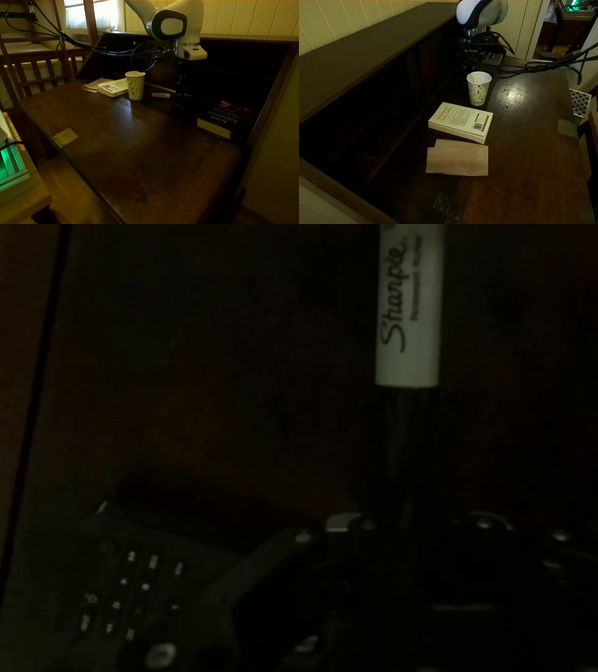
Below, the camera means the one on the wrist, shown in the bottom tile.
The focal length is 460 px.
camera distance: the marker @ x=408, y=361 less than pixel x=113, y=391?
[A] Yes
[B] No
=> A
camera distance: pixel x=544, y=300 less than pixel x=41, y=557?
[A] No
[B] Yes
=> B
distance camera pixel x=215, y=352
[A] 167 millimeters
[B] 324 millimeters
=> A
What distance separates pixel x=7, y=393 from the camera?
[A] 247 millimeters
[B] 351 millimeters
[C] 174 millimeters
=> C
How far back from the lens is pixel x=49, y=429?
[A] 176 millimeters
[B] 346 millimeters
=> A
Is pixel x=119, y=263 less than 400 millimeters out from the lens?
[A] No
[B] Yes
=> B
What is the distance between pixel x=113, y=391 and the marker @ x=408, y=361, measured point to point?
[A] 62 millimeters
[B] 182 millimeters
[C] 310 millimeters
[D] 107 millimeters
=> D
